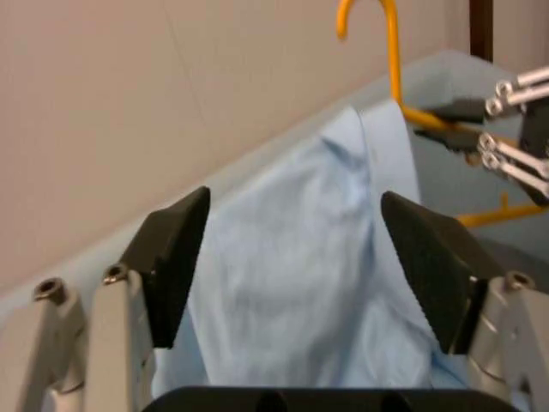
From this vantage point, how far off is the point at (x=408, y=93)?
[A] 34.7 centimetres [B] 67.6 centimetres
[B] 67.6 centimetres
